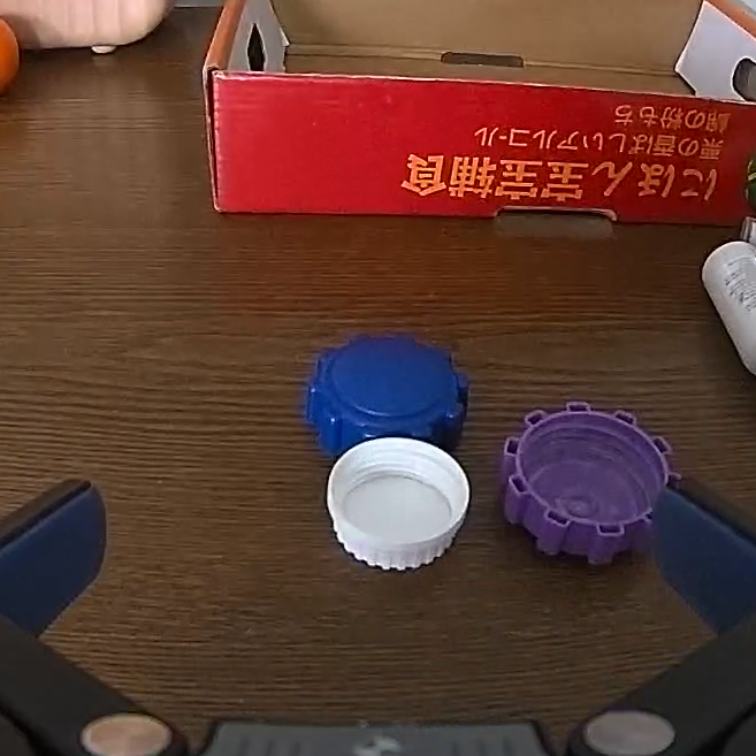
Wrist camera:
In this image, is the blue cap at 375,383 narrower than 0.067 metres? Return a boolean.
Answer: True
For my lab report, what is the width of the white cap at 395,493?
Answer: 0.040 metres
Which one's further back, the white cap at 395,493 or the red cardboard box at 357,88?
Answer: The red cardboard box
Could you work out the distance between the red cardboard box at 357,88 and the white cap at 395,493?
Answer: 0.185 metres
